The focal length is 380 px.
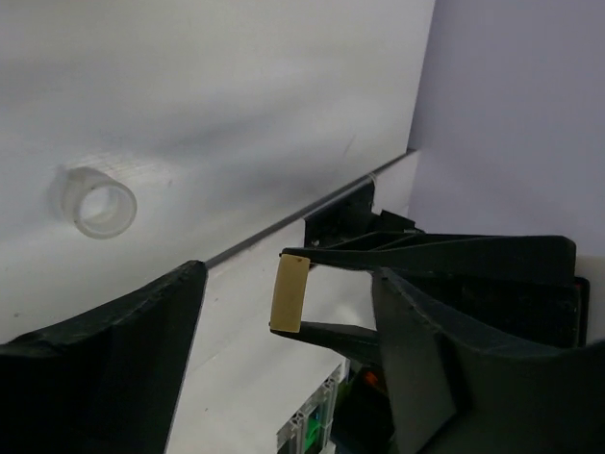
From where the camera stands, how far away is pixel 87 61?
26.3 centimetres

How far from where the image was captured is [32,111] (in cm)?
24.8

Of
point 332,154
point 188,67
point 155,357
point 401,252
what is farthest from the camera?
point 332,154

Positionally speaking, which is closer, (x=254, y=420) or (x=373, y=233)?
(x=373, y=233)

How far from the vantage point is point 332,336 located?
6.81 inches

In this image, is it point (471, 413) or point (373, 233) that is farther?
point (373, 233)

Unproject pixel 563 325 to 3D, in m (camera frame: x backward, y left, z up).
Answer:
(-0.155, -0.108, -0.041)

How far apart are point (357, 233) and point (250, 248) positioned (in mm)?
196

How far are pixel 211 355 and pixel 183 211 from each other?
0.744 feet

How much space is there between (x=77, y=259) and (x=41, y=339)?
27.6 centimetres

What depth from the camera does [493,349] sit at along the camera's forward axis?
6.4cm

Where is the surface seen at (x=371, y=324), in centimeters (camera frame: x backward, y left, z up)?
(-103.9, -19.1, -26.9)

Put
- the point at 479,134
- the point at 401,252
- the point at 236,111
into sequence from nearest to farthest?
1. the point at 401,252
2. the point at 236,111
3. the point at 479,134

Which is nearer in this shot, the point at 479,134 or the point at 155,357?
the point at 155,357

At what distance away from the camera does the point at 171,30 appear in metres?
0.303

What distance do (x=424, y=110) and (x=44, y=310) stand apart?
2.374ft

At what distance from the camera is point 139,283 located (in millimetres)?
373

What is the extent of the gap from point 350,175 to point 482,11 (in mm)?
362

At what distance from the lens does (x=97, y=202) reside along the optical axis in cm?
30.3

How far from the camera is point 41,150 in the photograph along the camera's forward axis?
261mm

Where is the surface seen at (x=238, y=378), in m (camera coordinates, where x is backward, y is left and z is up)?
(-0.587, 0.101, -0.237)

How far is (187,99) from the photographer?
0.338 meters

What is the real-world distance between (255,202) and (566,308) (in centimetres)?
35.8
